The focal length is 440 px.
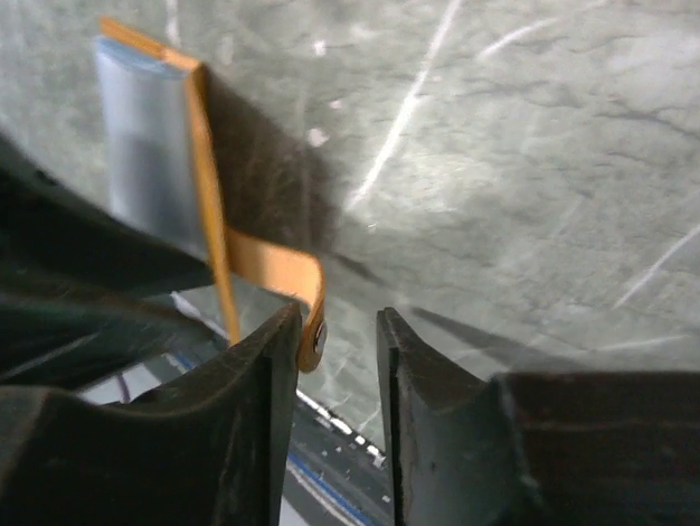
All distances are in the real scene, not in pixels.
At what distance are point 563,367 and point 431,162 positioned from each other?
2.79 inches

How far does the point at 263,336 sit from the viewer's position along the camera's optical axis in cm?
11.1

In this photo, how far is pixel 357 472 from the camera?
0.23 m

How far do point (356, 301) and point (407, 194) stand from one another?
0.179ft

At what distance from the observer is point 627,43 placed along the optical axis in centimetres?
8.8

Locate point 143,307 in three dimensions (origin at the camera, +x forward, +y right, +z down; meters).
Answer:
(0.173, -0.081, 0.017)

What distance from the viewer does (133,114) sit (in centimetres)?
21.3

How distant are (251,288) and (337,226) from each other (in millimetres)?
80

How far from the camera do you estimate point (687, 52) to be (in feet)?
0.27

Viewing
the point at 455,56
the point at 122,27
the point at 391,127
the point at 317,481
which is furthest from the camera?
the point at 317,481

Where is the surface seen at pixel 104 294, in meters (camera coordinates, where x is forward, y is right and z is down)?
(0.166, -0.093, 0.012)

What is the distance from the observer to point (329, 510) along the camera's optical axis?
25.5 cm

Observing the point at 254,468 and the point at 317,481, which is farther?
the point at 317,481

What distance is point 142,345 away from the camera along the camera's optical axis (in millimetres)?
181

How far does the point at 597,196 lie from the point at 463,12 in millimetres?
55

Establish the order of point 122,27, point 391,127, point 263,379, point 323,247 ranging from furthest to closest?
point 122,27
point 323,247
point 391,127
point 263,379

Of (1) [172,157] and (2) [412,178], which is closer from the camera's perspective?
(2) [412,178]

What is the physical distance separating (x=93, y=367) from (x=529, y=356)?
166mm

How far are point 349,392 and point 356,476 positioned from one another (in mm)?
57

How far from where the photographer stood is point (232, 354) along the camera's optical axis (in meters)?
0.10

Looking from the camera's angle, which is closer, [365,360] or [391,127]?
[391,127]

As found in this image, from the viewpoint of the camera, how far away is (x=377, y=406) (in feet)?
0.21

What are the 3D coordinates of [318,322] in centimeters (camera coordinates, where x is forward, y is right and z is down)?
(16.6, -1.2, 2.2)
